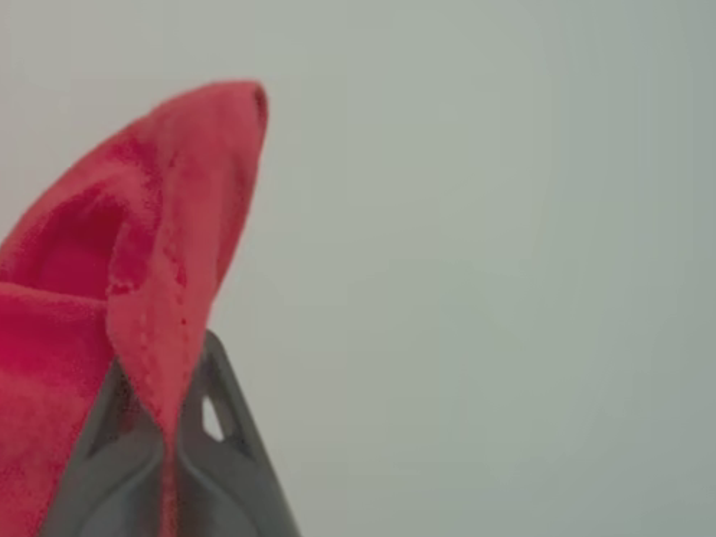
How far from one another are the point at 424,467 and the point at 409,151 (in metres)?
0.183

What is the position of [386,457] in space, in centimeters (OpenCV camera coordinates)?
(0.6, 4.7, 18.8)

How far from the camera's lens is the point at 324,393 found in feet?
0.592

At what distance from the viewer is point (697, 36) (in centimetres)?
39.1

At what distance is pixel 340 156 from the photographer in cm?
33.2

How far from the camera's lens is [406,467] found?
0.626 ft

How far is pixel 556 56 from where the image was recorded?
36.7 cm

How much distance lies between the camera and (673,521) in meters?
0.213

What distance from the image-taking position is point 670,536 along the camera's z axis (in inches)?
8.38

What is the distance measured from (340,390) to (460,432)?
36 millimetres

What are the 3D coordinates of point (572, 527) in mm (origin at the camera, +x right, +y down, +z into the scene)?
(52, 66, 205)

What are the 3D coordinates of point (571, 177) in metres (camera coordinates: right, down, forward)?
(0.096, -0.043, 0.365)

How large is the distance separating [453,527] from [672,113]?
266mm

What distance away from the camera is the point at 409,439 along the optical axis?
190 mm

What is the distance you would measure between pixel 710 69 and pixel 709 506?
0.818 feet

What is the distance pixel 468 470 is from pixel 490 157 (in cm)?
19.1

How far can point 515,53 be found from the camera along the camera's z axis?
36.1 centimetres
